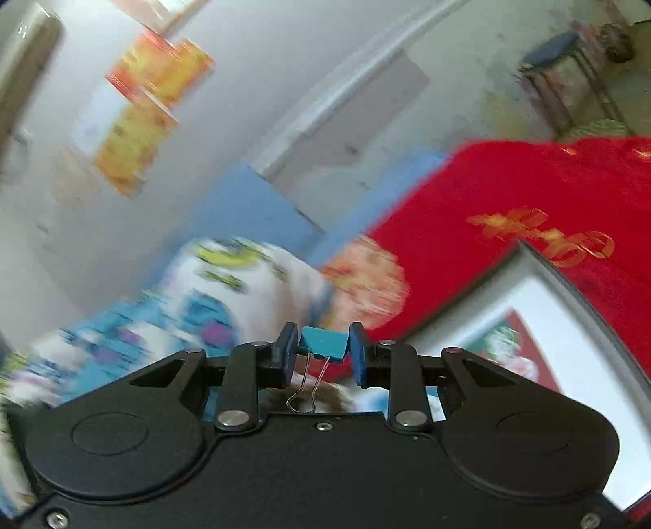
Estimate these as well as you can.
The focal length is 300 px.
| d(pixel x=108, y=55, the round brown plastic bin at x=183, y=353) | Not visible. |
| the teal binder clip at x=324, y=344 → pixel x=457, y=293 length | 15.9 cm. |
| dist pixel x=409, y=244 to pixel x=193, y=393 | 42.7 cm. |
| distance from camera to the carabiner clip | Can't see any carabiner clip. |
